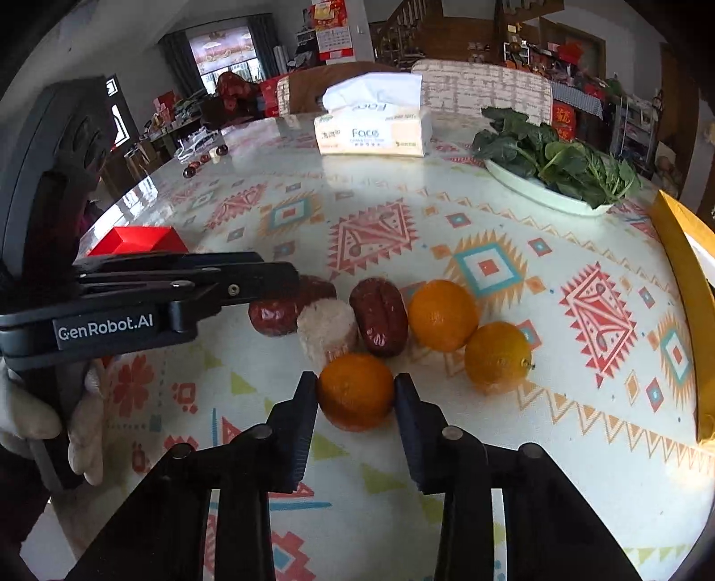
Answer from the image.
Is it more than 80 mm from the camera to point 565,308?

yep

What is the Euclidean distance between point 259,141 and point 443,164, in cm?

Straight line: 40.7 cm.

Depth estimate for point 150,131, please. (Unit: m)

2.896 m or so.

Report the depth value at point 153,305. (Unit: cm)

6.6 cm from the camera.

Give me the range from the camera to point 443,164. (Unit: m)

It's 0.275 m away.

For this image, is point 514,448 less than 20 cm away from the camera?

yep

